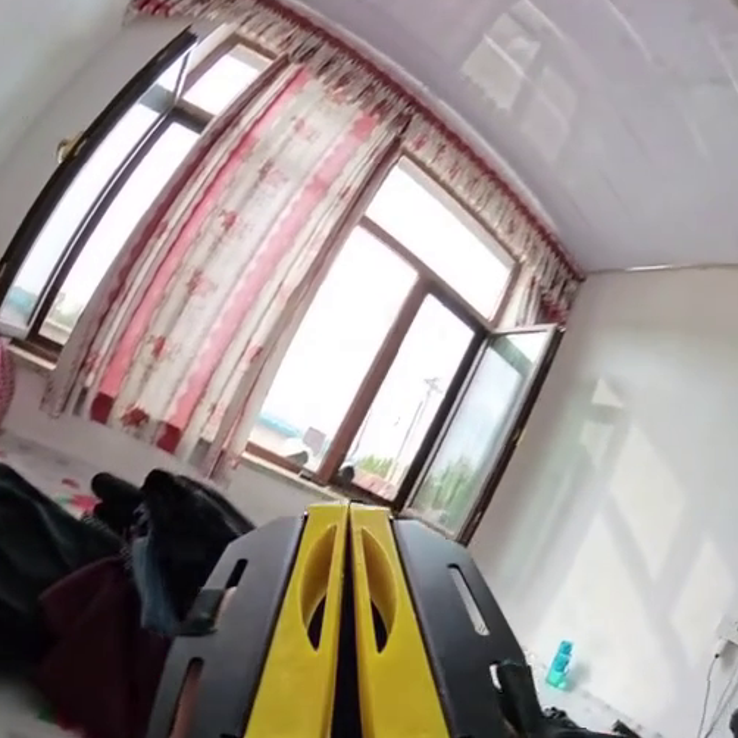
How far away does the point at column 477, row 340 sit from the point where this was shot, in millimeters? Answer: 3515
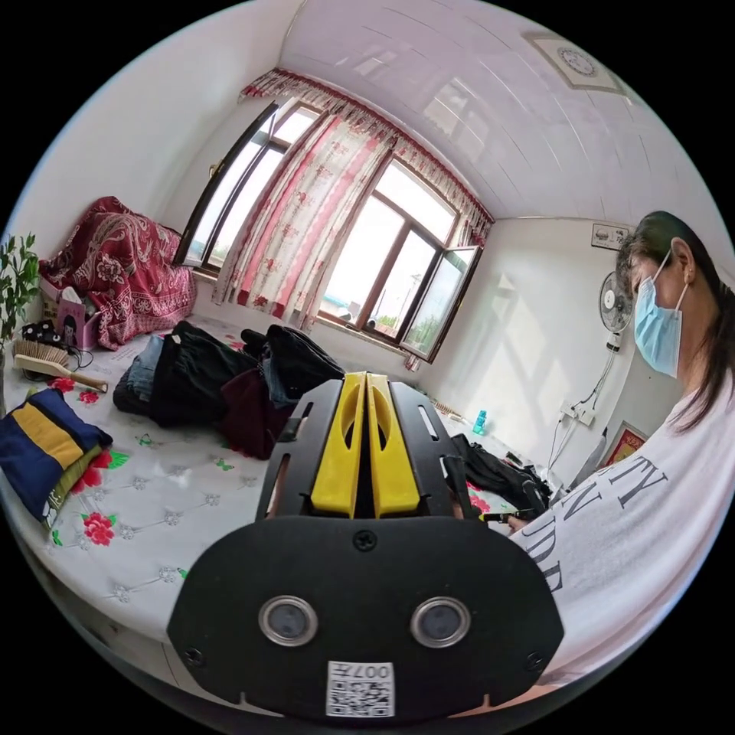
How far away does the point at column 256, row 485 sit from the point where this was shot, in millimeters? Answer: 597
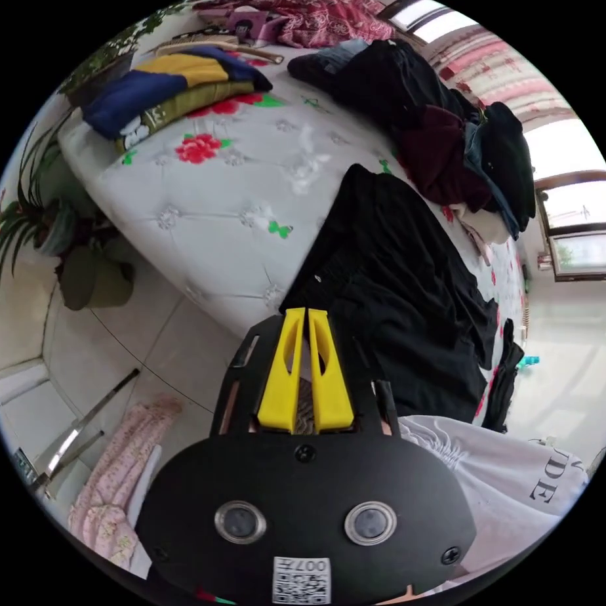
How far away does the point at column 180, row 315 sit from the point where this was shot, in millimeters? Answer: 1102
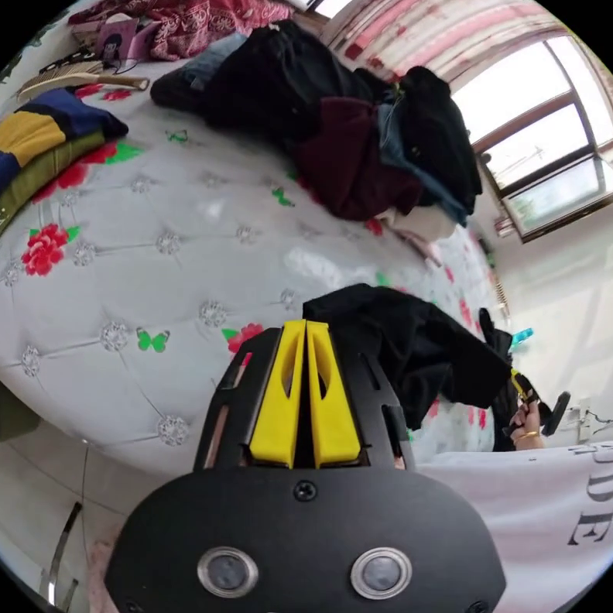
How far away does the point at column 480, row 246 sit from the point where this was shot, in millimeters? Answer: 2052
